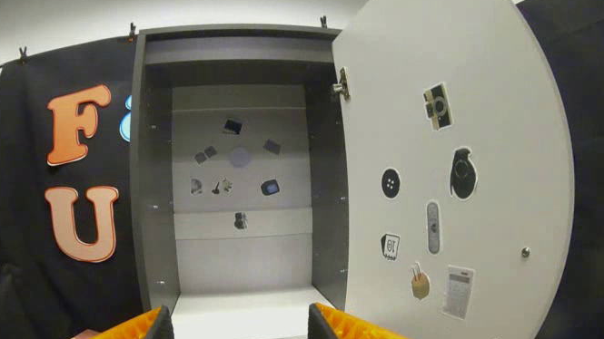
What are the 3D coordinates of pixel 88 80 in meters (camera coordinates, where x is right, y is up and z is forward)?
(-0.729, 0.386, 0.811)

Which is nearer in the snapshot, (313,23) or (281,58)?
(281,58)

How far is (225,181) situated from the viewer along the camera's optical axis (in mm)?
698

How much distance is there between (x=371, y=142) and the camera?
0.398 m

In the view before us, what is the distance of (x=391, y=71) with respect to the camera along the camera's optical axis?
330 millimetres

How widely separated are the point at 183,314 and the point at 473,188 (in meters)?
0.566

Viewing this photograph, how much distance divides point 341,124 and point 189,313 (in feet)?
1.687

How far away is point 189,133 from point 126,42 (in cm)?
58.5

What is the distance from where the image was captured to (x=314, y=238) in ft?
2.324

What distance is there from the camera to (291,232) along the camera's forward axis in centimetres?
71.5

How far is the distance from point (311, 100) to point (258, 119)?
148 mm

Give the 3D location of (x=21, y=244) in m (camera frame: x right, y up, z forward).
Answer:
(-0.956, -0.291, 0.654)

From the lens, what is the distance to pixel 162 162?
54.3cm

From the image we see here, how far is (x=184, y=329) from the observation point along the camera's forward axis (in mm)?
433

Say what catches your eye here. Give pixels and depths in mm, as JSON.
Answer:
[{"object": "grey shoe cabinet", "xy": [150, 210], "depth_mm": 431}, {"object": "white shelf", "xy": [242, 315], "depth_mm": 513}]

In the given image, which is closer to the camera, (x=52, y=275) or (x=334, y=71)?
(x=334, y=71)

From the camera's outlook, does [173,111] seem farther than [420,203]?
Yes

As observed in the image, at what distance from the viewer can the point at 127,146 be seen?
0.825m
